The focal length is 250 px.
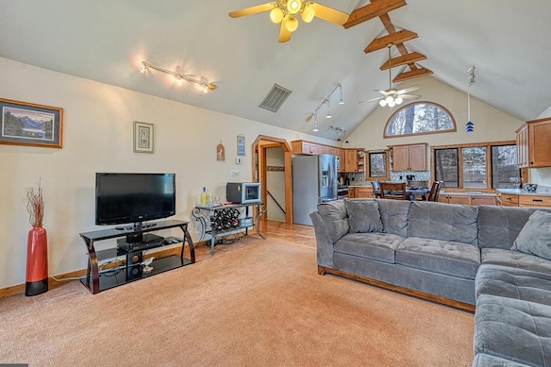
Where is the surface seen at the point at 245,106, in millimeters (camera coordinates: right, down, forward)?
(-602, -1541, 5036)

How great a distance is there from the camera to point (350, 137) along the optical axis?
29.5ft

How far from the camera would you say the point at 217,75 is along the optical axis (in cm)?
407

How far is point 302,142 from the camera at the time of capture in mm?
6702

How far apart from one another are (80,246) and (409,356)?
12.0 ft

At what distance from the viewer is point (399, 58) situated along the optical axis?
229 inches

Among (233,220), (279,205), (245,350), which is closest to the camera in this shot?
(245,350)

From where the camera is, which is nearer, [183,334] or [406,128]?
[183,334]

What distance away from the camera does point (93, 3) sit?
253 centimetres

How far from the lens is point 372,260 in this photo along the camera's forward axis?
2.85m

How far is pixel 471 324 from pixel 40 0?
4.87 metres

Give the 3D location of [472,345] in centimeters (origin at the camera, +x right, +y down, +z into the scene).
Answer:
(144, 119, 193)

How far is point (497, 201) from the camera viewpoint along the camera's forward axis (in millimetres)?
6010

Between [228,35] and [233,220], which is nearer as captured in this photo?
[228,35]

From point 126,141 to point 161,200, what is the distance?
3.21 feet

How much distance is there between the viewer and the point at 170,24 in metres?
3.04

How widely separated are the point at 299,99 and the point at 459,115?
4780 millimetres

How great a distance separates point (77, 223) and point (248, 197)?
2.61 m

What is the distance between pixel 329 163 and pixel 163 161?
4257mm

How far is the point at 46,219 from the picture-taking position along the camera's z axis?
9.39 ft

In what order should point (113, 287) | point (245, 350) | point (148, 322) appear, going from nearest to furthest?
1. point (245, 350)
2. point (148, 322)
3. point (113, 287)

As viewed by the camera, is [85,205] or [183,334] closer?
[183,334]

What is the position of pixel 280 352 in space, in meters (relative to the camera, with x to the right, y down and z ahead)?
(0.03, 1.21, 1.81)
